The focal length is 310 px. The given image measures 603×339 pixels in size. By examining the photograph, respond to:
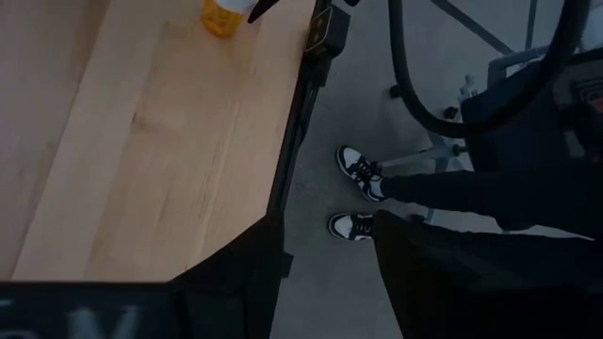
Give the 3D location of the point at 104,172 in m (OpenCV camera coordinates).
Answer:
(-0.180, 0.000, 0.273)

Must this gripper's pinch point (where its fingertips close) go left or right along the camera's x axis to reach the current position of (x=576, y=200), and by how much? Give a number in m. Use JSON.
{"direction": "right", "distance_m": 0.553}

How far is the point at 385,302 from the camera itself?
1448 millimetres

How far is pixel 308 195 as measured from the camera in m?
1.271

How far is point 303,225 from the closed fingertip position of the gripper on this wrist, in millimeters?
1172

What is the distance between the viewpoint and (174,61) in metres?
0.304

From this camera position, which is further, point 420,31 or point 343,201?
point 420,31

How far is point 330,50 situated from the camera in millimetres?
329

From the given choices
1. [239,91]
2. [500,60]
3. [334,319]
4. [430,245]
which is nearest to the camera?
[430,245]

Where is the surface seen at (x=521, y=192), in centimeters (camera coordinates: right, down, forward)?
(52.5, 4.9, 72.7)

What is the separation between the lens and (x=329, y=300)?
1.309 m

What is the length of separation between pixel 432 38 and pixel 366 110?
605 mm

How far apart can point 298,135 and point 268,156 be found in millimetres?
46

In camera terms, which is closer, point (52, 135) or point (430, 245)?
point (430, 245)

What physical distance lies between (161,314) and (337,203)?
131.6cm

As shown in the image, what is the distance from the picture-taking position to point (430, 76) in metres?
1.560

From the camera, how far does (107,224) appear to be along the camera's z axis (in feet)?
0.895

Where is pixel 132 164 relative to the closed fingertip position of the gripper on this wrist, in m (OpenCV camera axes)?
(-0.170, -0.027, 0.174)

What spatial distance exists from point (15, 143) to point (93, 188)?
2.59 inches

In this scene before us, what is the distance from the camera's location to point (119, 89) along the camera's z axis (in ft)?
0.923

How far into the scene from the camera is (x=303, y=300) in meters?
1.256

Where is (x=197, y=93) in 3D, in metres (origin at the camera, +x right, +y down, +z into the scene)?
(-0.109, -0.081, 0.313)

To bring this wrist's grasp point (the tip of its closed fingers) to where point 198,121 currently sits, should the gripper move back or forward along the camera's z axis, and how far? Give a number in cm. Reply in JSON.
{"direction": "forward", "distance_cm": 20.2}

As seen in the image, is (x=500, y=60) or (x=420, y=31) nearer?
(x=500, y=60)

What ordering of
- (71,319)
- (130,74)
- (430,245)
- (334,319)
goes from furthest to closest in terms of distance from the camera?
(334,319) → (130,74) → (430,245) → (71,319)

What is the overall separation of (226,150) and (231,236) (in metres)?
0.092

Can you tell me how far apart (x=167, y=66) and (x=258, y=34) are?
108 mm
